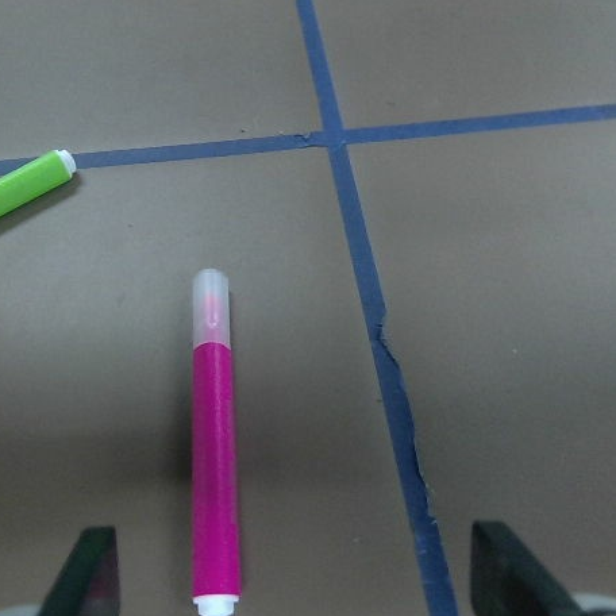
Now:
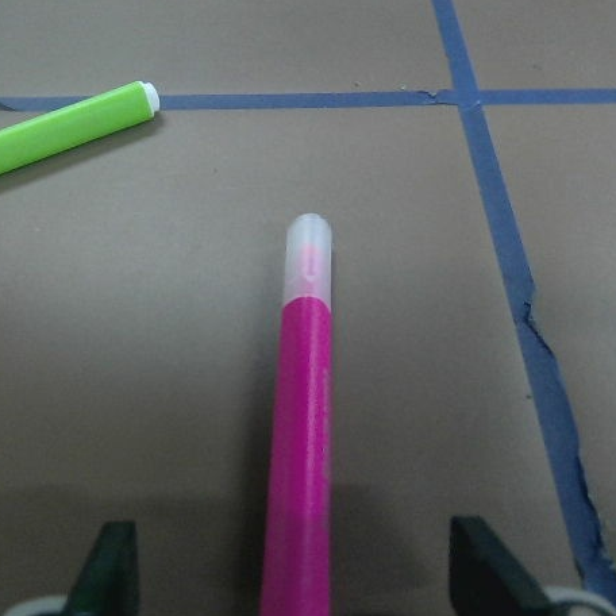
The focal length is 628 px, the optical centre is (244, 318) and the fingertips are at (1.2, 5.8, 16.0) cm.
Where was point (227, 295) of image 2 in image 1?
[149, 339]
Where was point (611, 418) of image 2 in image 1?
[438, 411]
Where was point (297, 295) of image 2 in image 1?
[203, 341]
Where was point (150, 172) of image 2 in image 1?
[74, 231]
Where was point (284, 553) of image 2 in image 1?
[205, 542]
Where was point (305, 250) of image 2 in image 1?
[207, 301]
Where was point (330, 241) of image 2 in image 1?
[226, 288]
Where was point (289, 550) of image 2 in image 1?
[209, 540]
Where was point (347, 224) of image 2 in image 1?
[241, 267]
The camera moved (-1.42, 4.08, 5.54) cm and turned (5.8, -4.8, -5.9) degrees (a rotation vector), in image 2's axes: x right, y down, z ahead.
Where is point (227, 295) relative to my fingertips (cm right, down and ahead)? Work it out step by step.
In image 1: (149, 339)
Lens distortion: small
Without the rotation = (149, 339) rotated by (-5.8, 4.8, 5.9) degrees = (197, 395)
Shift in y = 395 - 295 = 100 px
Pixels from centre = 395 - 318 = 77 px
Depth = (focal length * move down - pixels from centre * move ahead) / shift = (628 * 4.08 - 77 * 5.54) / 100 = (2562.24 - 426.58) / 100 = 2135.66 / 100 = 21.4 cm
Right of the camera = (x - centre x) * depth / focal length = (227 - 244) * 21.4 / 628 = -0.6 cm
Down from the camera = (y - centre y) * depth / focal length = (295 - 318) * 21.4 / 628 = -0.8 cm
From the fingertips = (right, down, depth) - fingertips = (-0.6, -0.8, 21.4) - (1.2, 5.8, 16.0) = (-1.8, -6.6, 5.4) cm
Between the fingers? no
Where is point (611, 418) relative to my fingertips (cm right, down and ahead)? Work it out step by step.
In image 1: (438, 411)
Lens distortion: small
Without the rotation = (438, 411) rotated by (-5.8, 4.8, 5.9) degrees = (488, 504)
Shift in x = 488 - 611 = -123 px
Pixels from centre = 488 - 244 = 244 px
Depth = (focal length * move right - pixels from centre * move ahead) / shift = (628 * (-1.42) - 244 * 5.54) / (-123) = (-891.76 - 1351.76) / (-123) = -2243.52 / (-123) = 18.2 cm
Right of the camera = (x - centre x) * depth / focal length = (611 - 244) * 18.2 / 628 = 10.6 cm
Down from the camera = (y - centre y) * depth / focal length = (418 - 318) * 18.2 / 628 = 2.9 cm
From the fingertips = (right, down, depth) - fingertips = (10.6, 2.9, 18.2) - (1.2, 5.8, 16.0) = (9.4, -2.9, 2.2) cm
Between the fingers? no
